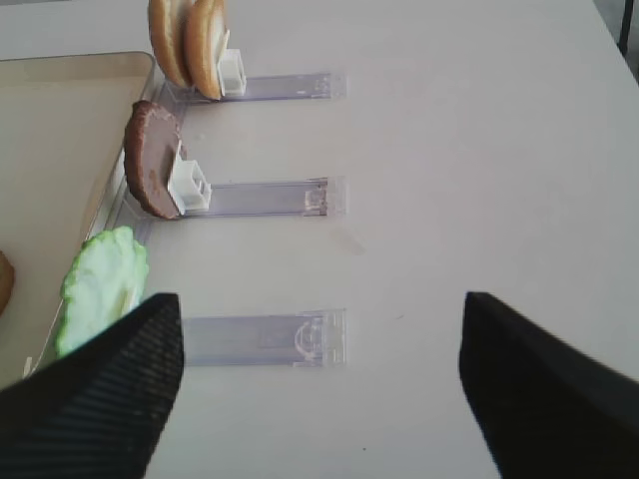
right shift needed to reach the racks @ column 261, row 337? nope
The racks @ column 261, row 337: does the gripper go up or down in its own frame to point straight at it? down
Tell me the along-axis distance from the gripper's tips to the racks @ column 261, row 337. 18.3 cm
